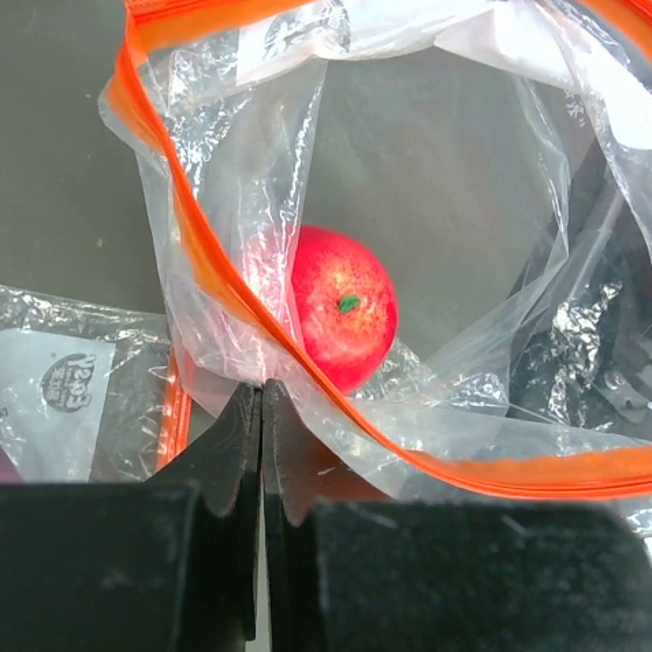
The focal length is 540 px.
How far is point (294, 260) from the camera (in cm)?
20.2
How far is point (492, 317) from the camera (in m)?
0.33
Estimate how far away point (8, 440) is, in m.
0.21
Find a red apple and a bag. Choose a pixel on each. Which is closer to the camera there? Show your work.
Red apple: pixel (343, 290), depth ≈ 20.2 cm
Bag: pixel (499, 145), depth ≈ 36.7 cm
Comparison: 20.2 < 36.7
Closer: red apple
